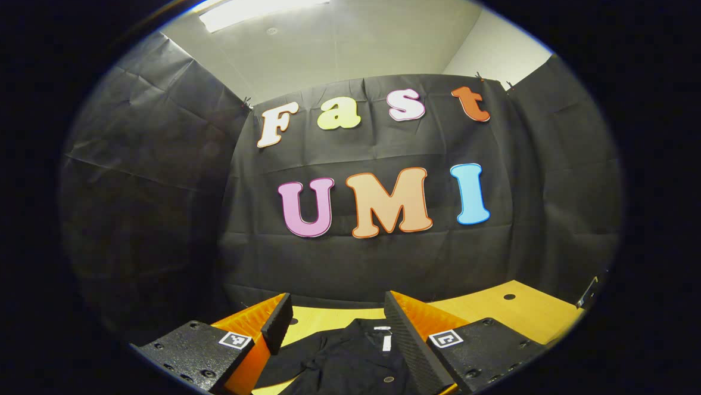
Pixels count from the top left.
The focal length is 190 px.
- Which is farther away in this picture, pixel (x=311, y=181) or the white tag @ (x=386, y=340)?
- pixel (x=311, y=181)
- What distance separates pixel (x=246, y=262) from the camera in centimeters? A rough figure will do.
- 84 centimetres
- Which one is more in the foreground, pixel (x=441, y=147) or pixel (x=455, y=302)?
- pixel (x=455, y=302)
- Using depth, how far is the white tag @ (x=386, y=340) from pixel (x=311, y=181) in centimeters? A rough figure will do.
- 77 centimetres
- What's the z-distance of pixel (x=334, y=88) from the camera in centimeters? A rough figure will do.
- 95 centimetres
